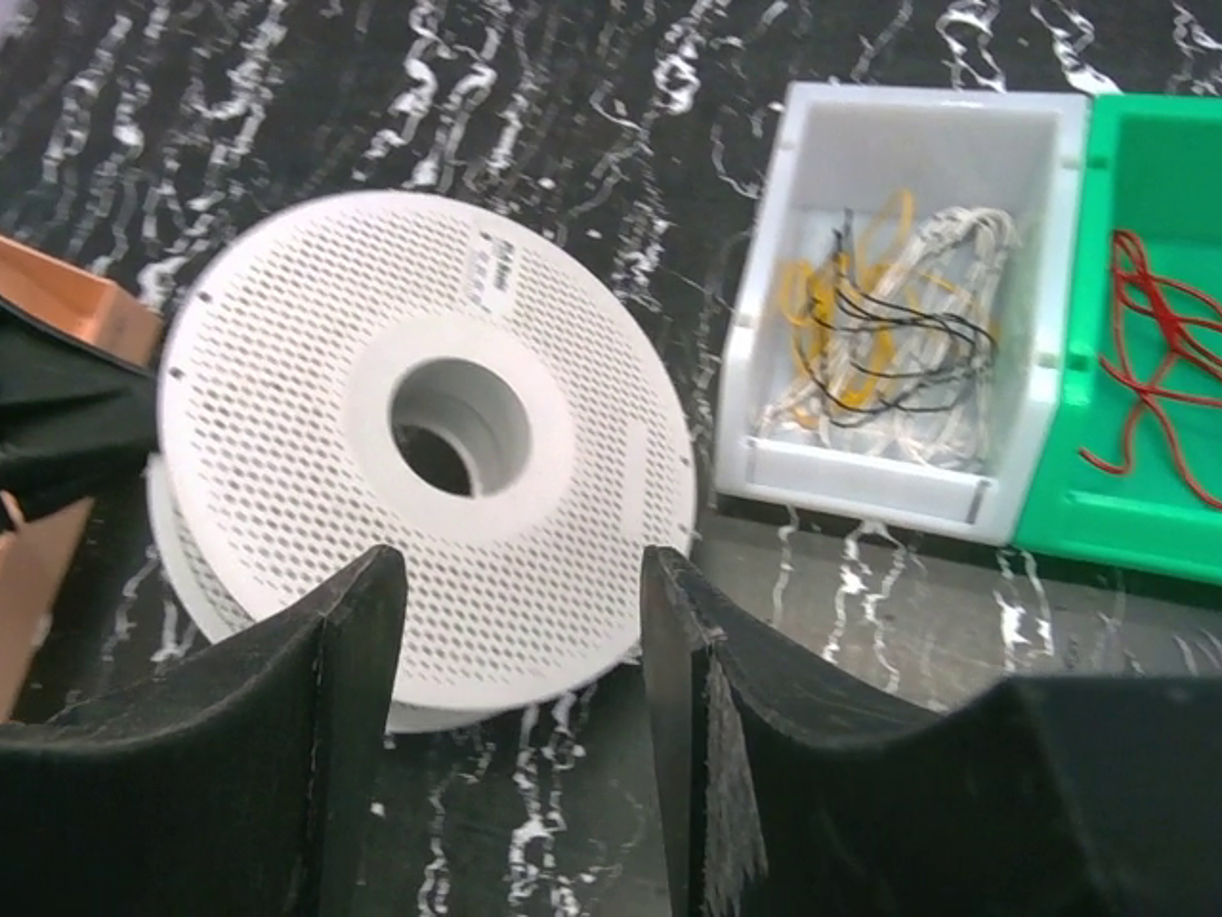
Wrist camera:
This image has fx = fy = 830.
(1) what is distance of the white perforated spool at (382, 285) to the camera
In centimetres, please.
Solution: The distance between the lens and the white perforated spool at (382, 285) is 30 centimetres.
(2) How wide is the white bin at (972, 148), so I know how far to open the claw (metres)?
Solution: The white bin at (972, 148) has a width of 0.12 metres.
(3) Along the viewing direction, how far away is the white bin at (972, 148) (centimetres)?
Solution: The distance from the camera to the white bin at (972, 148) is 36 centimetres.
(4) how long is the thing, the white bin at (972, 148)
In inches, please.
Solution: In the real world, the longest dimension of the white bin at (972, 148) is about 7 inches.
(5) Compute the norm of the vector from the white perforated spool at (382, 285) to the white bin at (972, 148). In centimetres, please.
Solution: The distance of the white perforated spool at (382, 285) from the white bin at (972, 148) is about 26 centimetres.
